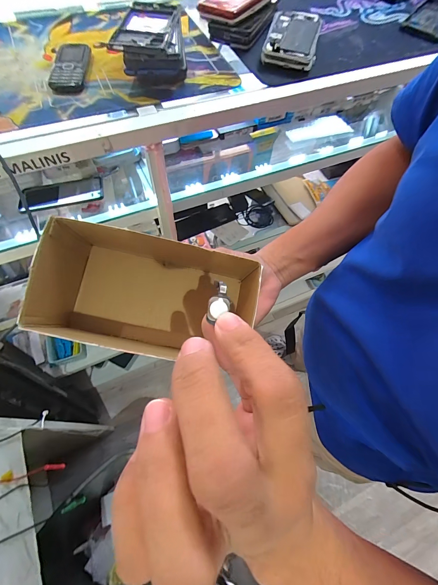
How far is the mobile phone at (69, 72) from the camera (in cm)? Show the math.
Opposite edges: (69, 43), (69, 95)
Actual span across the view ~ 7.6 cm
Span in pixels = 95 - 43 = 52 px
Focal length ~ 280 px
Distance = focal length * actual span / span in pixels = 280 * 7.6 / 52 = 40.9 cm
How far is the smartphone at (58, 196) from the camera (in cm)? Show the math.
Opposite edges: (25, 200), (103, 187)
Actual span across the view ~ 16.4 cm
Span in pixels = sqrt((103 - 25)**2 + (200 - 187)**2) = 79 px
Distance = focal length * actual span / span in pixels = 280 * 16.4 / 79 = 58.1 cm
